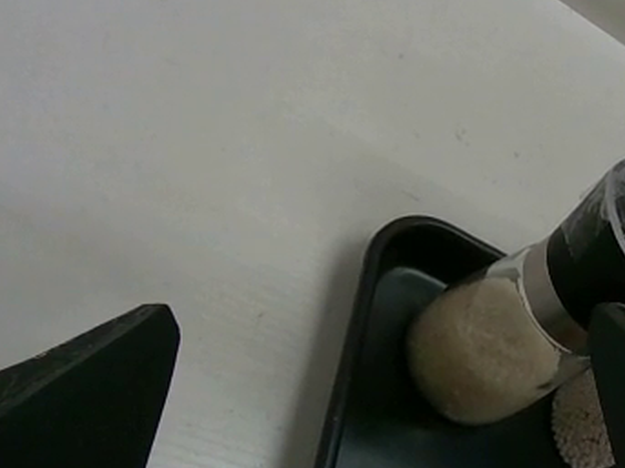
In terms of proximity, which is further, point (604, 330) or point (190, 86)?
point (190, 86)

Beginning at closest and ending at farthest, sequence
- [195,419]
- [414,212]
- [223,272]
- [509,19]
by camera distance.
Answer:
[195,419] → [223,272] → [414,212] → [509,19]

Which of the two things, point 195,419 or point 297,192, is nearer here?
point 195,419

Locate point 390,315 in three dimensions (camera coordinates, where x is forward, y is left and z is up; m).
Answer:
(0.325, -0.036, -0.038)

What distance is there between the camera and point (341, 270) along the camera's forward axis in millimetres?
326

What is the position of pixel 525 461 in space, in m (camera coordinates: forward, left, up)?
(0.319, -0.099, -0.106)

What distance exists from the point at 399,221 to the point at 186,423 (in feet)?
0.423

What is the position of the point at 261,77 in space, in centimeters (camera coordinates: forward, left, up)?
(36.2, 2.5, 7.8)

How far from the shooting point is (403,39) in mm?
432

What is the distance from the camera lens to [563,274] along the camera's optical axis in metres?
0.239

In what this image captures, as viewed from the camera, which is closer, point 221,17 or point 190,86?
point 190,86

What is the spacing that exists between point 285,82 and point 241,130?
4.4 cm

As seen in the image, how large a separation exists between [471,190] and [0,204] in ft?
0.769

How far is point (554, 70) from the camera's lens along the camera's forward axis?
0.499 m

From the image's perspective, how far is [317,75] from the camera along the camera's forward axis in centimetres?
38.2

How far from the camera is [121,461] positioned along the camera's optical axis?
128mm

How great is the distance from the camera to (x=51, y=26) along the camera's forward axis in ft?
1.052

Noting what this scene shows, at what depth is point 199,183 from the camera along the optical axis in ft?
1.035

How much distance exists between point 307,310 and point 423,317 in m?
0.052

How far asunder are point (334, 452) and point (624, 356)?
155 mm

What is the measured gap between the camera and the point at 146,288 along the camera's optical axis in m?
0.281

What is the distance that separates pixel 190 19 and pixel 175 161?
0.285ft

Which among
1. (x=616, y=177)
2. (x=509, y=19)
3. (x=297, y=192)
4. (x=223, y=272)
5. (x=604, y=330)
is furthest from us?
(x=509, y=19)
